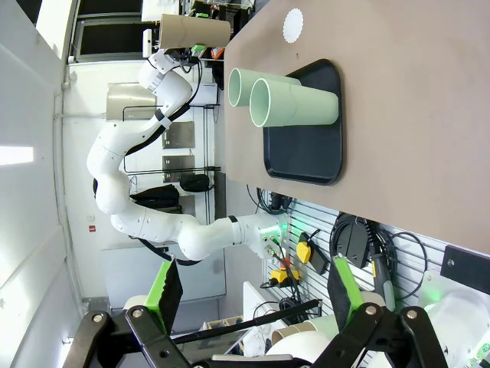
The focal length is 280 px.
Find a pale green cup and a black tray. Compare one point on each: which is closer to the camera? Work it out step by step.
Pale green cup: pixel (279, 103), depth: about 44.4 cm
Black tray: pixel (305, 152), depth: about 63.7 cm
Comparison: 44.4 < 63.7
Answer: pale green cup
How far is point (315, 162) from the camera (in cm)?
60.2
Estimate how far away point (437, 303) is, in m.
0.417
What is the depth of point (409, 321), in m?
0.085
